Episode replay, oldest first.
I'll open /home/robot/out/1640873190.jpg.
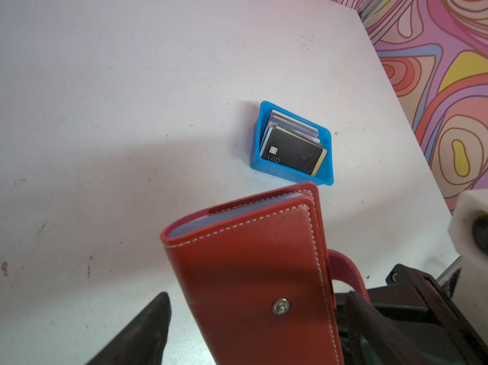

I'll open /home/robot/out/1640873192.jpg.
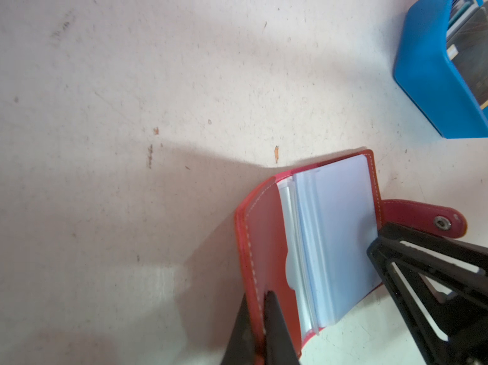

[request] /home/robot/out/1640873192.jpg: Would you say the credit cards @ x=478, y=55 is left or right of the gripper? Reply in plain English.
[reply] Going by the photo, right.
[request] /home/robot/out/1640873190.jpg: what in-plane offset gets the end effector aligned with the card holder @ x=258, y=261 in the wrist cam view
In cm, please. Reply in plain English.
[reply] Jog 0.1 centimeters right and 2.7 centimeters up.
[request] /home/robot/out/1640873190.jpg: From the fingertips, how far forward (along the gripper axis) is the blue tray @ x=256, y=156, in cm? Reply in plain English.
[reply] 19.6 centimeters more.
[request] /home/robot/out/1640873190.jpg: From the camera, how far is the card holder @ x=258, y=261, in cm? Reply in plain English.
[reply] Depth: 8.1 centimeters.
